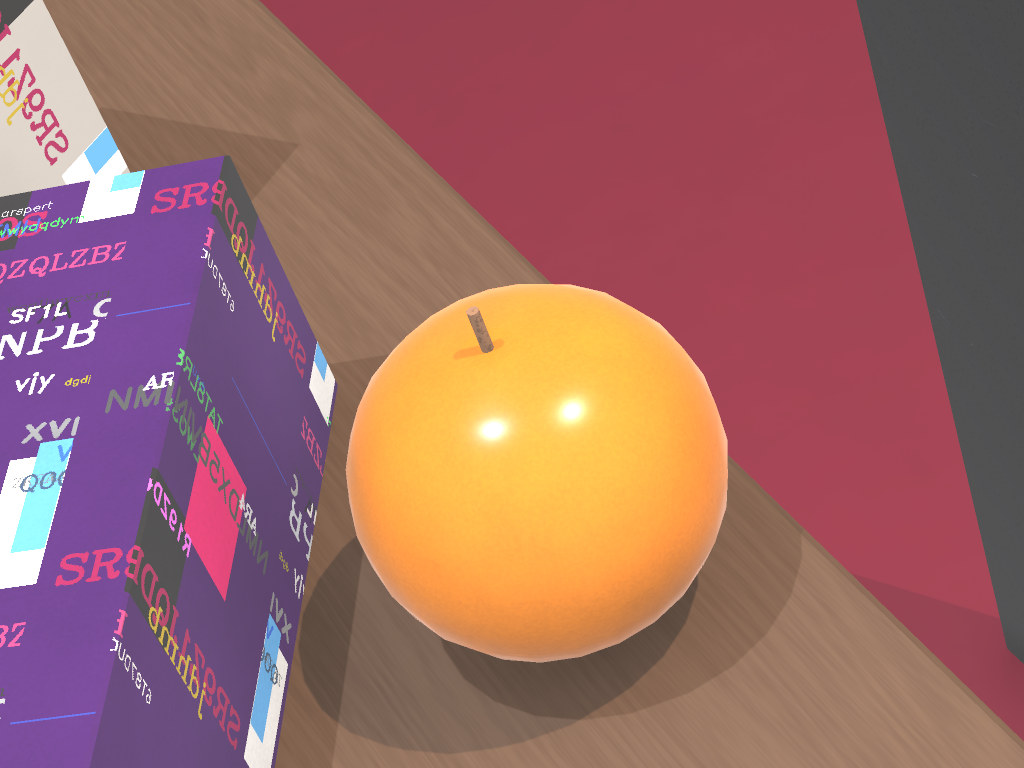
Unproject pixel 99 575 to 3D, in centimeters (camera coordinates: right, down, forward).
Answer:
(-7.6, 3.5, 45.9)

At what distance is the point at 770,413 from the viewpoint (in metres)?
1.57

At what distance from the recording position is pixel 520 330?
47.9 centimetres

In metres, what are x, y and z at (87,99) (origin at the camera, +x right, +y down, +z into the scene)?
(-0.104, -0.070, 0.612)

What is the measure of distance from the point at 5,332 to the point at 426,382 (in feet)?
0.32

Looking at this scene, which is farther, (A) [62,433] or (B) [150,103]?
(B) [150,103]

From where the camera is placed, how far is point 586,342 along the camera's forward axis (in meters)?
0.48

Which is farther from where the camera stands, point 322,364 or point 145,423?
point 322,364

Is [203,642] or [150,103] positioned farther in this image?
[150,103]

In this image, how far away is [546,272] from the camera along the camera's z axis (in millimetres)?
1728

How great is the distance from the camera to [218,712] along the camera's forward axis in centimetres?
48.7

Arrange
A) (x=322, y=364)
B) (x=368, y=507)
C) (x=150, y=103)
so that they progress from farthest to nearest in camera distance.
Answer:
(x=150, y=103) > (x=322, y=364) > (x=368, y=507)

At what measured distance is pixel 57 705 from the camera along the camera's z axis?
0.44 meters

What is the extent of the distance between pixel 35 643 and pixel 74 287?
9.8 cm

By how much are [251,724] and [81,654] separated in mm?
66

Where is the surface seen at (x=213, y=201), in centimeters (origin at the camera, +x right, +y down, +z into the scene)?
(-6.4, -3.9, 53.0)

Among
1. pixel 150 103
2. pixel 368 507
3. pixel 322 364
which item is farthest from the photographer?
pixel 150 103

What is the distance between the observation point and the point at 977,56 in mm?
1010

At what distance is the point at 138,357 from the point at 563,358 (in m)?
0.09

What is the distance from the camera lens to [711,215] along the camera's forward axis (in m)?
1.72

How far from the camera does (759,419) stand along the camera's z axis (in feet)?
5.15

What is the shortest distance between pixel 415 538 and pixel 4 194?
17.6cm

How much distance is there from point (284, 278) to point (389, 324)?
44mm
